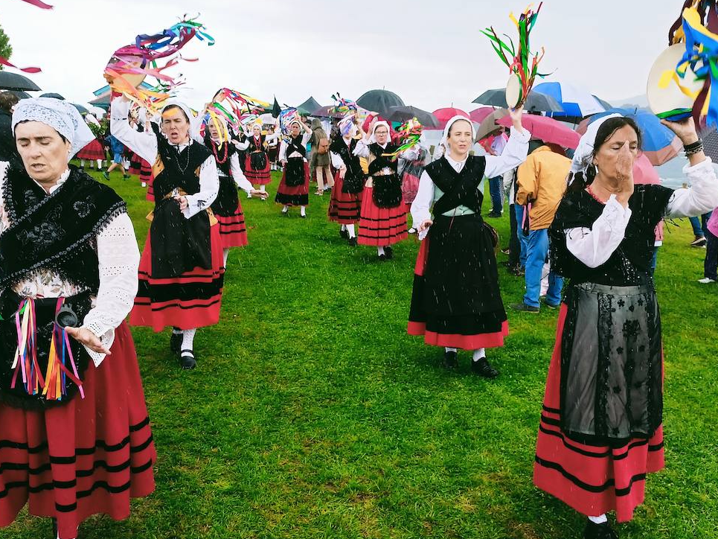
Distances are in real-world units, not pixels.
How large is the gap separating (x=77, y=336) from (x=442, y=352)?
366cm

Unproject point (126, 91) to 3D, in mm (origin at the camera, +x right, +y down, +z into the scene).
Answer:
(-1460, -1117, 3838)

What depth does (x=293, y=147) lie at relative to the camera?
12147mm

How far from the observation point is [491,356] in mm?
5350

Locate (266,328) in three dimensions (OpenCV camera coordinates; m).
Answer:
(-0.90, 0.57, 5.94)

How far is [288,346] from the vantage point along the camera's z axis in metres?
5.49

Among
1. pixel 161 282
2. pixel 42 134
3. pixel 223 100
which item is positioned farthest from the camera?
pixel 223 100

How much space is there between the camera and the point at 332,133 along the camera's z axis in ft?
36.0

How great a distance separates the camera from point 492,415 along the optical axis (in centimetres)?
425

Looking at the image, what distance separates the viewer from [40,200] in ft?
7.77

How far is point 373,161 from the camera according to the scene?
8.62 m

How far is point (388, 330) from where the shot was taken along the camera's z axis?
5959 millimetres

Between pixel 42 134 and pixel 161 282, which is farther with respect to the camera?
pixel 161 282

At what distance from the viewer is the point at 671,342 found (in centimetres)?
594

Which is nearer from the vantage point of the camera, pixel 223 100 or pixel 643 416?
pixel 643 416

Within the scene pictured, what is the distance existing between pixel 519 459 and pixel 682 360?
8.65ft

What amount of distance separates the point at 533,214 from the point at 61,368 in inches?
208

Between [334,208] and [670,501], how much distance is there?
7.83 metres

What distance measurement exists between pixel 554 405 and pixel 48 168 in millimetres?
2427

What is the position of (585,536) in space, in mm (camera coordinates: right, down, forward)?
(1084, 1273, 2919)

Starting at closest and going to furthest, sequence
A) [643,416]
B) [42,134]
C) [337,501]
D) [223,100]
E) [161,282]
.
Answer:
[42,134]
[643,416]
[337,501]
[161,282]
[223,100]

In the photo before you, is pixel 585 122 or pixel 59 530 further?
pixel 585 122

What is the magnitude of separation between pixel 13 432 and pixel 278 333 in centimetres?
341
